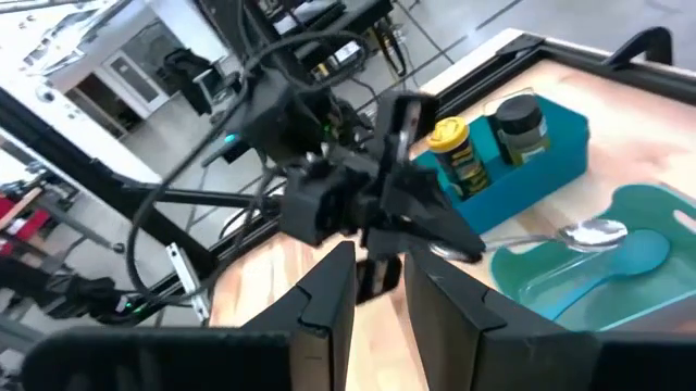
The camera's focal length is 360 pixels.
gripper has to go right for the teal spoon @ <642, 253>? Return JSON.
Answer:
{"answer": true}
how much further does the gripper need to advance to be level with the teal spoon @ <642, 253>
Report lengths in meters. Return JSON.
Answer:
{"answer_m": 0.17}
